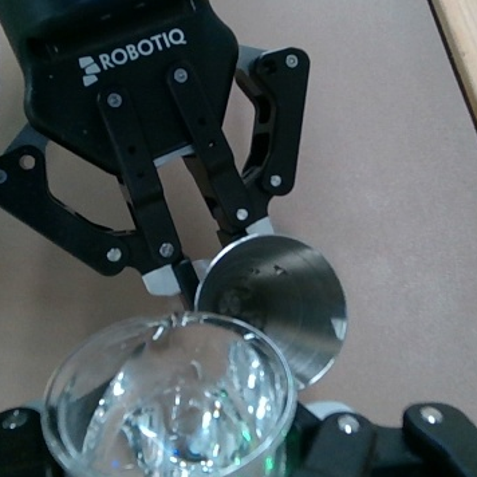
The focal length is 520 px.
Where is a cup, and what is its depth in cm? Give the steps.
Position in the image: (172, 409)
Edges: (44, 407), (295, 407)
Size in pixels = 295 - 44 = 251 px
True size ≈ 5.2 cm
Distance from the camera = focal length · true size / size in pixels = 520 · 5.2 / 251 = 10.8 cm
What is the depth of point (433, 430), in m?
0.100
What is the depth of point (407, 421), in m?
0.105
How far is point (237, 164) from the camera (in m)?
0.344
